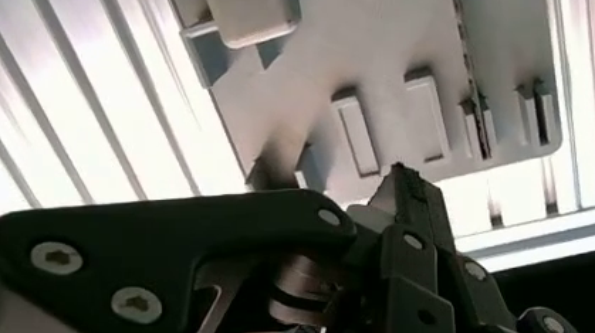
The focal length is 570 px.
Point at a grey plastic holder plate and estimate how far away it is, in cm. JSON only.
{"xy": [351, 95], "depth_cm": 35.0}
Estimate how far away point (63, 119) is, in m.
0.37
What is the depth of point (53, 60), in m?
0.35
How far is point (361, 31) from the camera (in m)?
0.33
